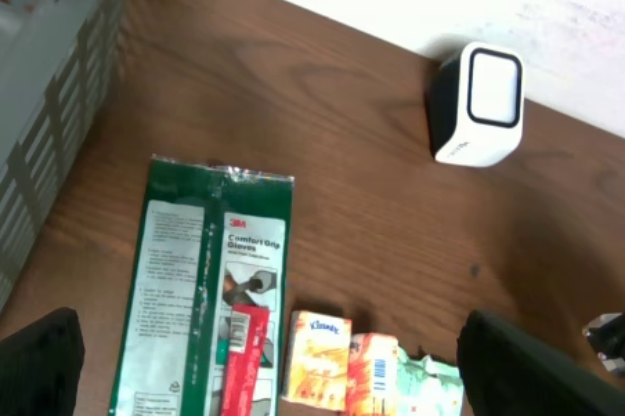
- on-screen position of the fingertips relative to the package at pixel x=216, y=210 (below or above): Below.
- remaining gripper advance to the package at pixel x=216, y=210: 12 inches.
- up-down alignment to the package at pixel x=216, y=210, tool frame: Down 6 inches.
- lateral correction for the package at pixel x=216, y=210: Left 2 inches.
